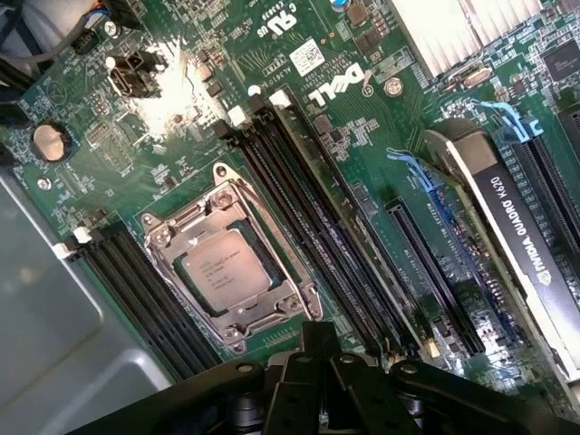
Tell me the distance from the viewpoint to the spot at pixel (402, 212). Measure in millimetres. 167 millimetres
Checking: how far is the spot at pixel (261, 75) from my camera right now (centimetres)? 17 centimetres
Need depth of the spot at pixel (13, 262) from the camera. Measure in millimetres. 197 millimetres
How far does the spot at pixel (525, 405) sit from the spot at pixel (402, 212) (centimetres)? 10 centimetres
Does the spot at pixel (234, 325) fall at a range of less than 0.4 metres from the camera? Yes
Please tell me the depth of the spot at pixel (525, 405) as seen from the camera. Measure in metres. 0.08 metres
